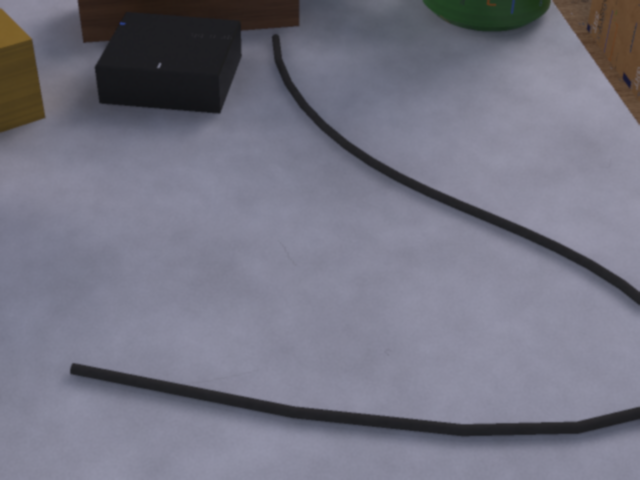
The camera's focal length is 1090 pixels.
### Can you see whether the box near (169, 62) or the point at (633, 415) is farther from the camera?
The box near (169, 62)

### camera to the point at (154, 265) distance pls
Around 43.9 cm

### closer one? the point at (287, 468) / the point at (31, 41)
The point at (287, 468)

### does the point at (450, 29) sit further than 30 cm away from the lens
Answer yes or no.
Yes

